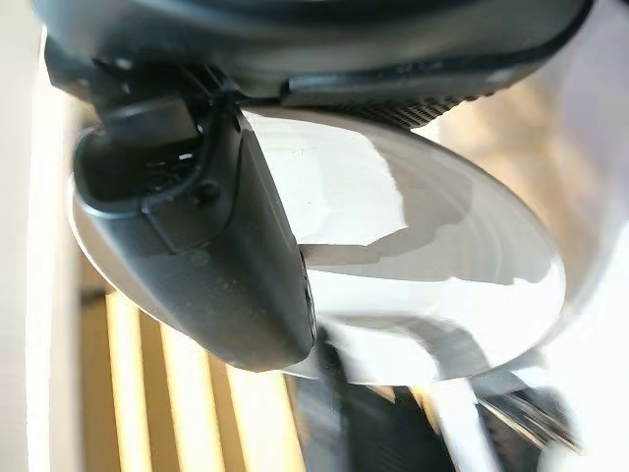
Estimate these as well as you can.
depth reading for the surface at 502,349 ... 6.3 in
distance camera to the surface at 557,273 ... 4.5 in
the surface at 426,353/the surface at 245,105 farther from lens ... the surface at 426,353
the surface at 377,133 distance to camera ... 2.7 in
